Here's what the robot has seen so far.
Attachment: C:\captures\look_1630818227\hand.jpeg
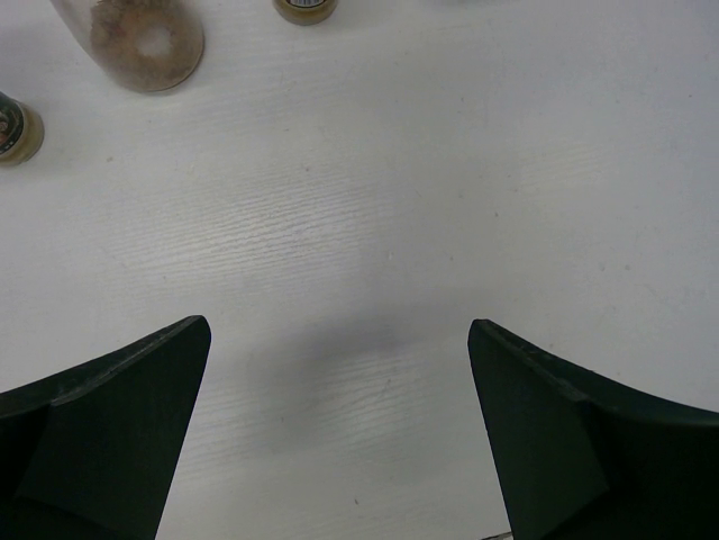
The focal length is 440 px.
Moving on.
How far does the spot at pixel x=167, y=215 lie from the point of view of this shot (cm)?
25.0
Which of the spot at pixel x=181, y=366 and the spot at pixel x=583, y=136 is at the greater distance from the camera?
spot at pixel x=583, y=136
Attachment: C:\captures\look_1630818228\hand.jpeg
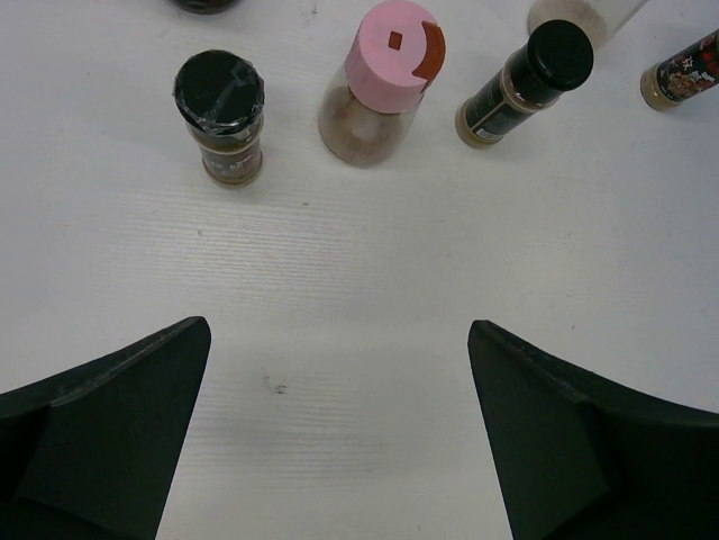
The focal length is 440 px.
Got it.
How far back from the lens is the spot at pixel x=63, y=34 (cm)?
28.6
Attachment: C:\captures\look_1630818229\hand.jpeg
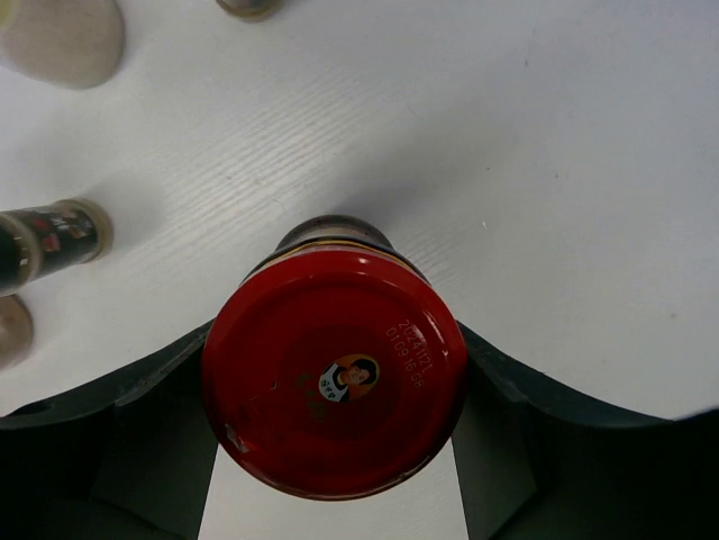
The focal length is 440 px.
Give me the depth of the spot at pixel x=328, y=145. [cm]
26.2
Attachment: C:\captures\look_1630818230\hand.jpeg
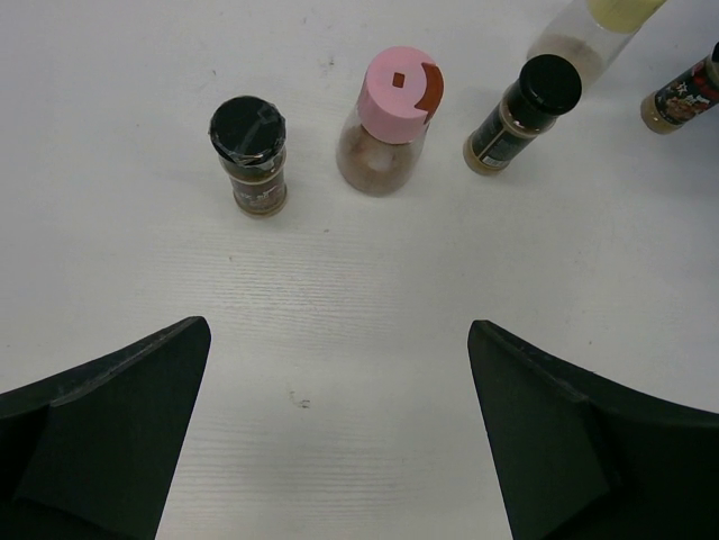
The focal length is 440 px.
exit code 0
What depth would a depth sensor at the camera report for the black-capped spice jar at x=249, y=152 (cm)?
23.3
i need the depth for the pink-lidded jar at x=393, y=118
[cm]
24.9
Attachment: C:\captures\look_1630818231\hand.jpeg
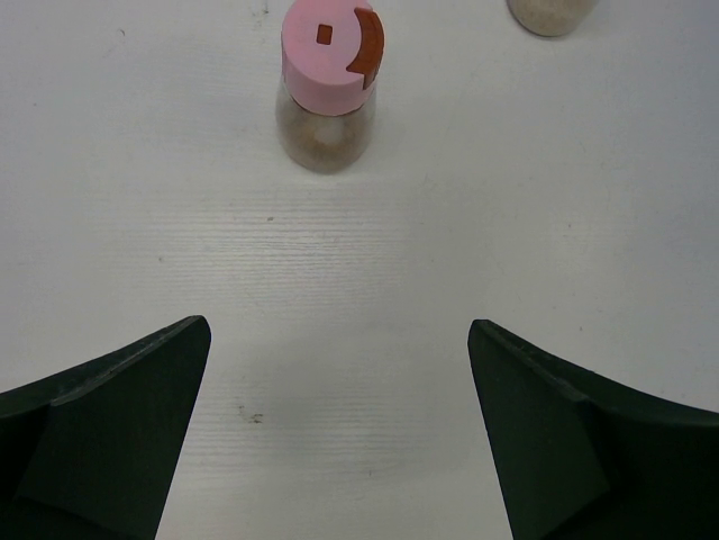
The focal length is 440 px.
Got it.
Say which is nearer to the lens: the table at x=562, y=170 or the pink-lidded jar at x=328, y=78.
pink-lidded jar
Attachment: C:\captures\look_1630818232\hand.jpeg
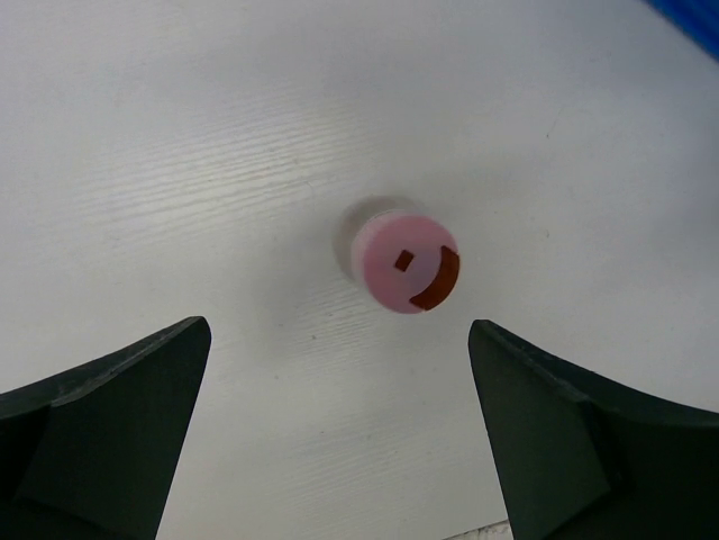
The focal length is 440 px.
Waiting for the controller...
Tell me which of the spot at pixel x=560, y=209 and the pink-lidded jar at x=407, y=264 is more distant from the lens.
spot at pixel x=560, y=209
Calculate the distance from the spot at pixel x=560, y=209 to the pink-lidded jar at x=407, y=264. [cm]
17.0
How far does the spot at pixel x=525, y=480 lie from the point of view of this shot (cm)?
10.3
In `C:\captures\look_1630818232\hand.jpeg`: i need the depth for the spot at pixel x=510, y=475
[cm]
11.2
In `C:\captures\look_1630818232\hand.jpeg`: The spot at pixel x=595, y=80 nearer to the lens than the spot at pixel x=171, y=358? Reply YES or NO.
NO
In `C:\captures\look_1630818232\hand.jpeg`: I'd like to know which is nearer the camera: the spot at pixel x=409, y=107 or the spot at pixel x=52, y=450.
spot at pixel x=52, y=450
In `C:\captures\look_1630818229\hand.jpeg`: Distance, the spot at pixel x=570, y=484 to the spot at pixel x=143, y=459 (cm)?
7.4
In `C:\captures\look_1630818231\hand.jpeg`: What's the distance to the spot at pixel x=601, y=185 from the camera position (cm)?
31.8
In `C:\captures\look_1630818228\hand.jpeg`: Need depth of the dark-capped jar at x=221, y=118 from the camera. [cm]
20.0
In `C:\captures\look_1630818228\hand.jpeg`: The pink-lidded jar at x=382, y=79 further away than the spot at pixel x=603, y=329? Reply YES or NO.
NO
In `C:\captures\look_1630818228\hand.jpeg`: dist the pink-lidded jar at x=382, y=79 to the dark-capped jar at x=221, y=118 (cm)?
8.0
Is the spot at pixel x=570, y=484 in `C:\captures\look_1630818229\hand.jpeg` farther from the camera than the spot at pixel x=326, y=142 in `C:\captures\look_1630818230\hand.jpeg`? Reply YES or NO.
NO
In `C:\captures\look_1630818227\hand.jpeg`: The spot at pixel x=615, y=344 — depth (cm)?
27.5
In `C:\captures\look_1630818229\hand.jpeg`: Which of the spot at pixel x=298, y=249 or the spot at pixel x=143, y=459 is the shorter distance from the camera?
spot at pixel x=143, y=459
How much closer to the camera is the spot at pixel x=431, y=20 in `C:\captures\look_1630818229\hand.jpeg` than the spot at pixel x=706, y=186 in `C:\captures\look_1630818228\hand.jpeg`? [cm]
13.4
